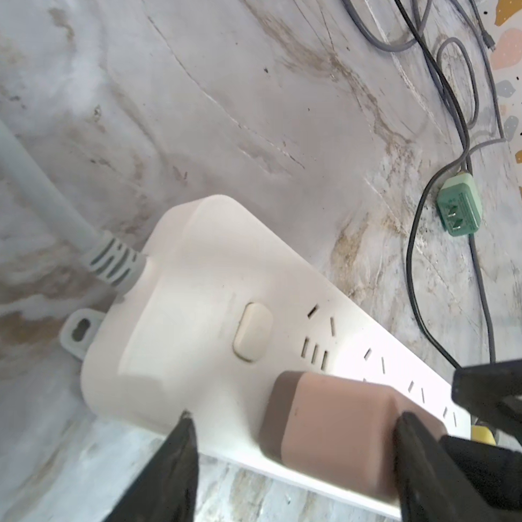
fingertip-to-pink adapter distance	0.5 inches
